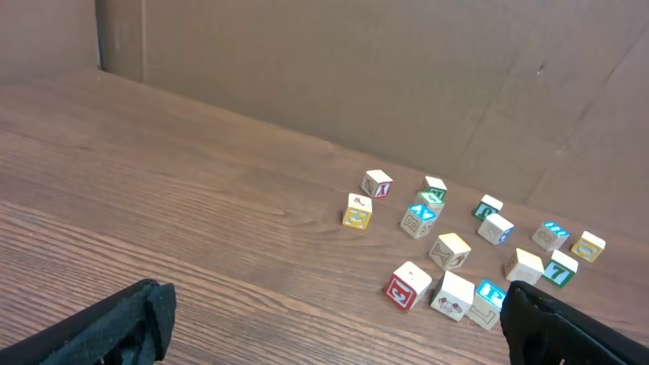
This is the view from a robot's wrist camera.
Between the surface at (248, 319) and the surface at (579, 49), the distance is 23.4 in.
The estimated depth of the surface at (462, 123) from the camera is 22.9 in.
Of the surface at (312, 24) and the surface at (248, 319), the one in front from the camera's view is the surface at (248, 319).
